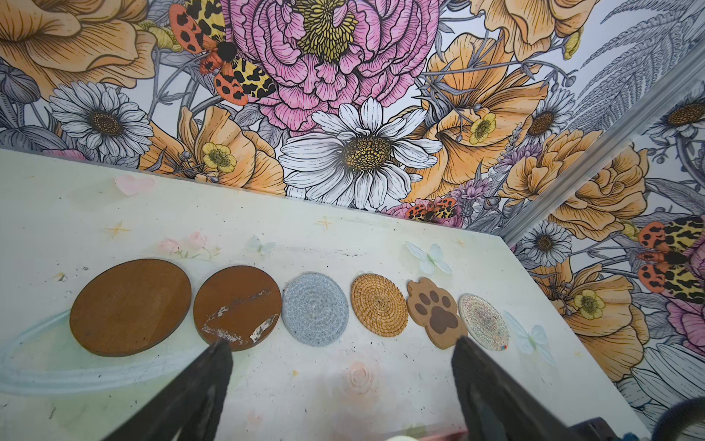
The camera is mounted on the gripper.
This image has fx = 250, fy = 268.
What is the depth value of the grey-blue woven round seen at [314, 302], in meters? ~0.376 m
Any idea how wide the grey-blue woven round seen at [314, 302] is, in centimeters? ~10.1 cm
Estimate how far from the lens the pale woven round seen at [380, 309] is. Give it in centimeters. ~41.3 cm
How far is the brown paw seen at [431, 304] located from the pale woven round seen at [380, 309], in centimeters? ~11.5 cm
